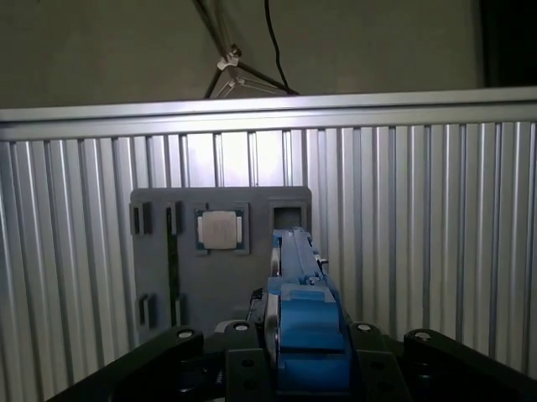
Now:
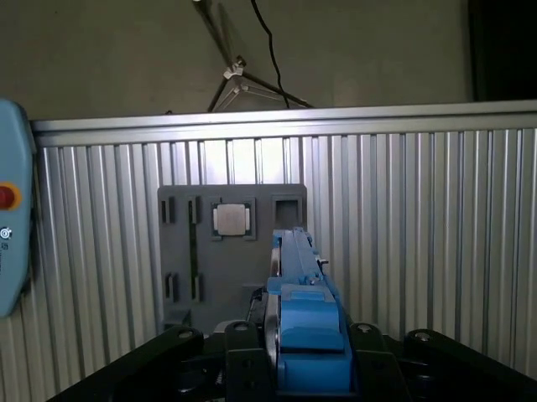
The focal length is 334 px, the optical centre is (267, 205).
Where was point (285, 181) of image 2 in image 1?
[285, 183]
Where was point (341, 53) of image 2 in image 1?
[343, 45]
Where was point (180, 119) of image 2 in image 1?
[158, 108]
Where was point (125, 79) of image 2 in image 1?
[113, 73]
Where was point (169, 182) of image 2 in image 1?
[145, 185]
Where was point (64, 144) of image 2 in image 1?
[17, 138]
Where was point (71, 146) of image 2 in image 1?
[26, 141]
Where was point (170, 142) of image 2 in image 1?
[146, 136]
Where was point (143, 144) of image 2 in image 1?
[113, 138]
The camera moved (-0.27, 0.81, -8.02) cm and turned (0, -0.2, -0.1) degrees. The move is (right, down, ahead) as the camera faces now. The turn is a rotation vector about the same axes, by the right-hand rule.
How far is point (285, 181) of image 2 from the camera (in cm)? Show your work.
Same point in image 1: (285, 183)
Lens distortion: small
With the camera's turn undone = (285, 183) rotated by (0, 0.2, 0.1) degrees = (286, 183)
Shift in y = 183 - 181 = 2 px, too small to triangulate
Estimated depth ≈ 45.9 cm
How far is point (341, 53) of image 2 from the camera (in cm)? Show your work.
Same point in image 1: (343, 45)
Lens distortion: small
With the camera's turn undone = (343, 45) rotated by (0, 0.2, 0.1) degrees = (345, 45)
Shift in y = 45 - 53 = -8 px, too small to triangulate
Estimated depth ≈ 123.1 cm
